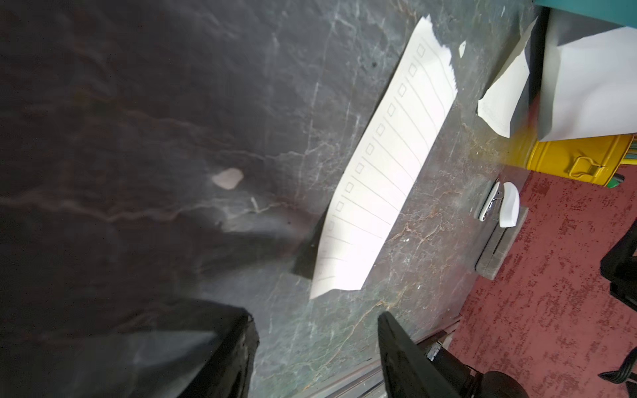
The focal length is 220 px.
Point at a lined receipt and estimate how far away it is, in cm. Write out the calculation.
Position in the image: (383, 167)
Endpoints: (321, 294), (443, 46)
Apparent size = √((443 − 321)² + (294 − 46)²) = 276 px
Actual size ≈ 14.6 cm
Distance from the camera = focal length × actual size / apparent size = 220 × 14.6 / 276 = 11.6 cm
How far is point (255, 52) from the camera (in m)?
0.063
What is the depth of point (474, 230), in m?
0.355
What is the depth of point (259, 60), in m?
0.065
